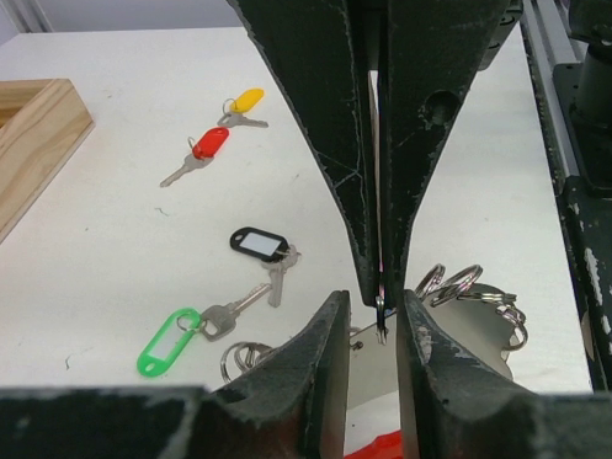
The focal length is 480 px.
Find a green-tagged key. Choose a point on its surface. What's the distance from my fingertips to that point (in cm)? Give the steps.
Where the fingertips would meet: at (371, 298), depth ≈ 14.9 cm
Green-tagged key: at (176, 332), depth ≈ 29.6 cm
Ahead = object depth - fingertip depth = 29.6 - 14.9 = 14.7 cm
Right of the fingertips ≈ -12.3 cm
Down from the fingertips ≈ 4.0 cm
Straight-line distance = √(ahead² + right² + down²) = √(14.7² + (-12.3)² + 4.0²) = 19.6 cm
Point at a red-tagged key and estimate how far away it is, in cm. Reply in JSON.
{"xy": [212, 142], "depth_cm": 44.2}
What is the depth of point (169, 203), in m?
0.388
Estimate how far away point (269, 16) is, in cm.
8.2
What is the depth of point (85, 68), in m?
0.585
